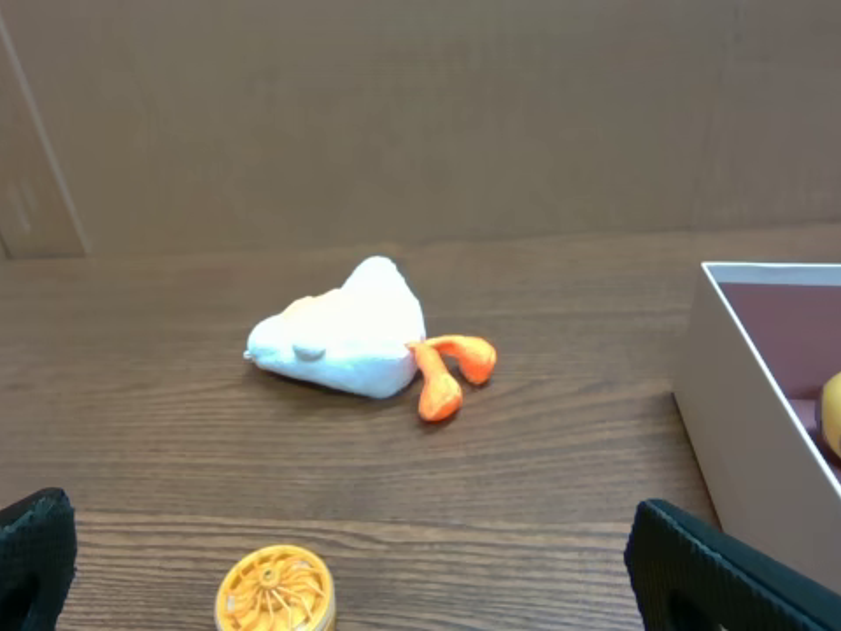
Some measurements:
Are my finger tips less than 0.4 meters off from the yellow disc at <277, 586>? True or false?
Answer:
True
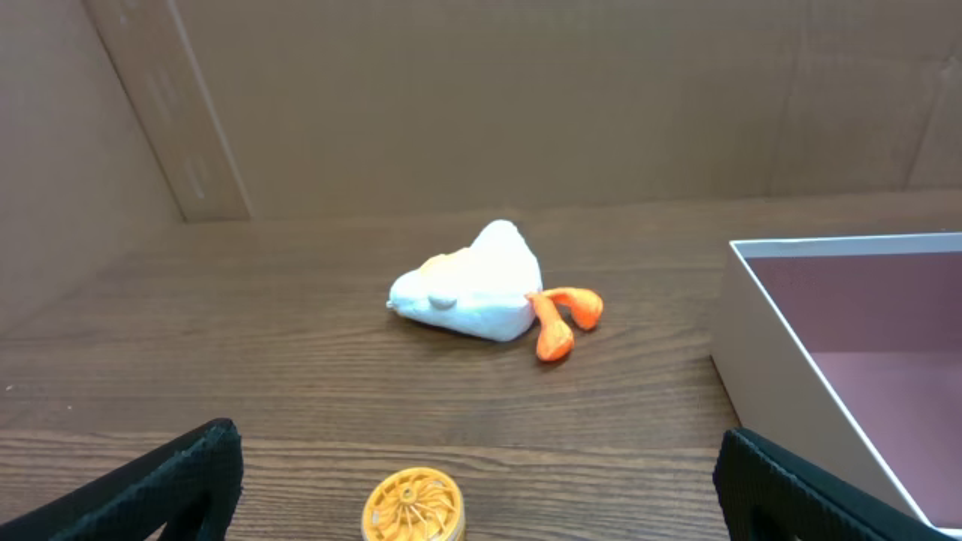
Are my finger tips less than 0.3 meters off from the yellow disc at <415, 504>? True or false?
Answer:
True
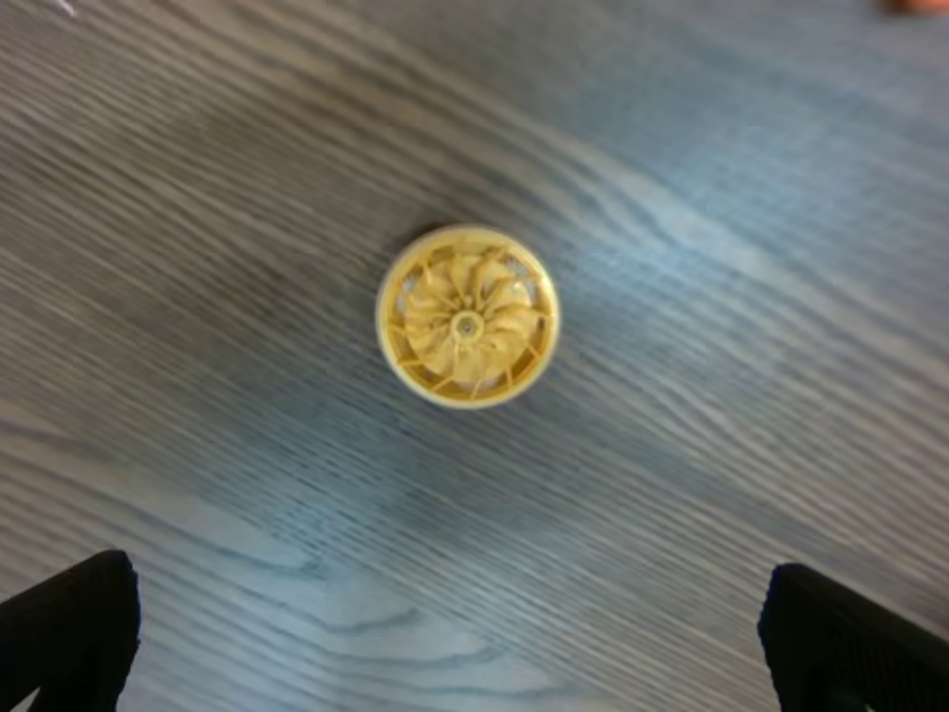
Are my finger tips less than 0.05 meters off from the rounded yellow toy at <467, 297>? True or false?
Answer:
False
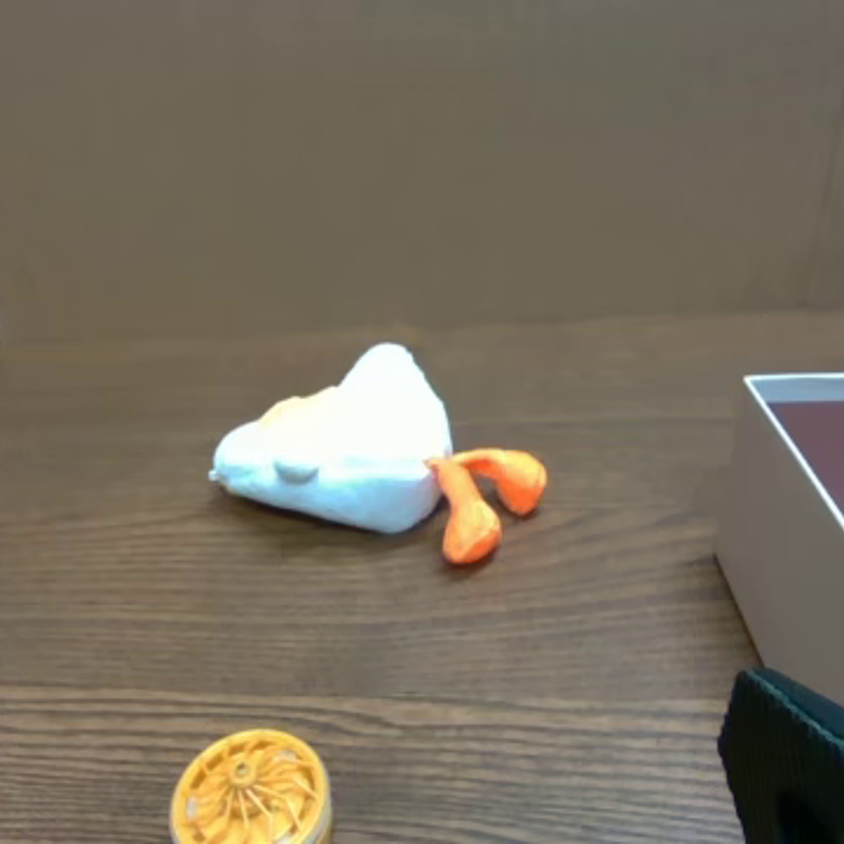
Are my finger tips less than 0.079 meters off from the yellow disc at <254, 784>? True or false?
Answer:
False
